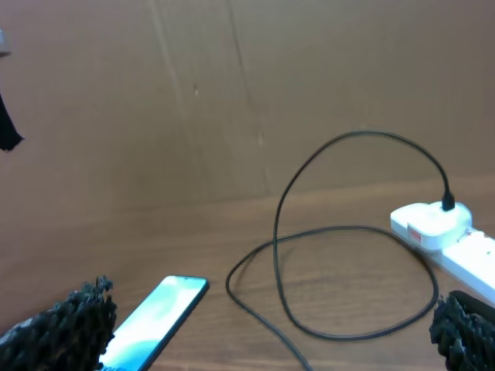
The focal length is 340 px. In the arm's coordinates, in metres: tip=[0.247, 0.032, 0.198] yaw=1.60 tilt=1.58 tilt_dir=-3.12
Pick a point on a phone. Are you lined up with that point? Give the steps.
Phone: at (143, 335)
Where the gripper would land if lowered straight down: below the image
Gap right in the image ≈ -0.200 m
Gap up in the image ≈ 0.200 m
Image right, in the arm's axes = (cos(yaw), sin(yaw)) = (cos(1.60), sin(1.60)) = (-0.029, 1.000)
Image up, in the arm's axes = (-sin(yaw), cos(yaw)) = (-1.000, -0.029)
Move = gap right × image right + gap up × image up = -0.200 × (-0.029, 1.000) + 0.200 × (-1.000, -0.029) = (-0.194, -0.206) m
Goal = tip + move = (0.247, 0.032) + (-0.194, -0.206) = (0.053, -0.174) m
Length of the move = √((-0.194)² + (-0.206)²) = 0.283 m
Lined up (within 0.02 m)? 0.283 ≥ 0.02, so no
